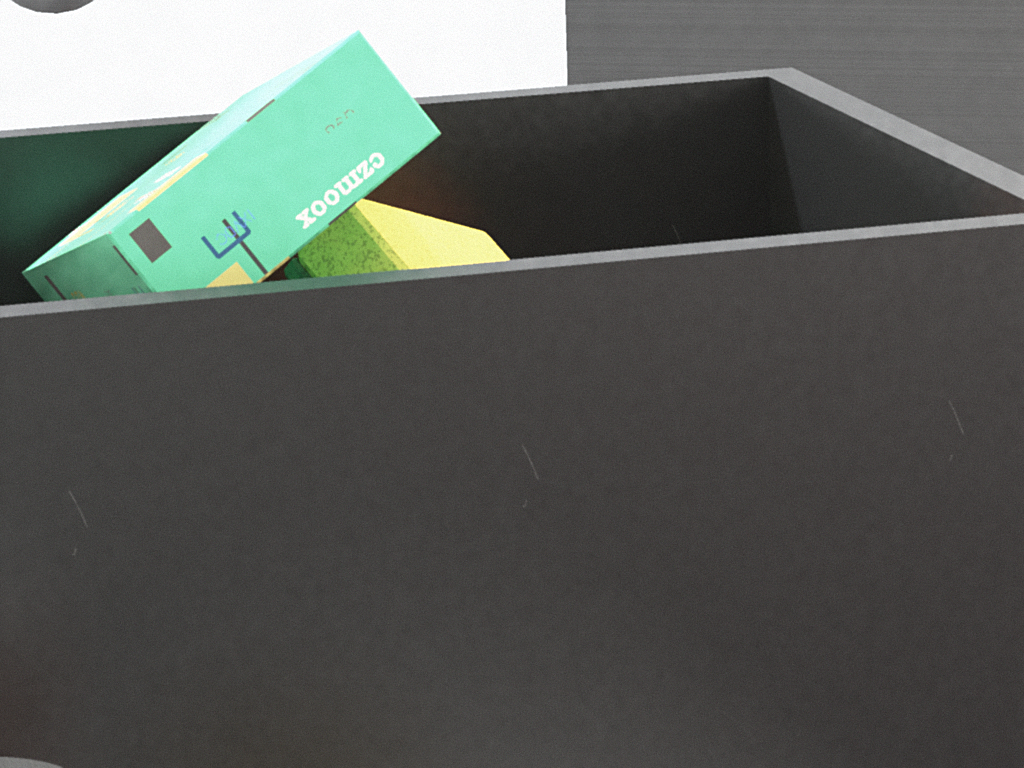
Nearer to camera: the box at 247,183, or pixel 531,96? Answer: The box at 247,183.
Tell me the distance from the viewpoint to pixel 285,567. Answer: Around 103.2 centimetres.
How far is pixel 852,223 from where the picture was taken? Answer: Around 123.5 centimetres.
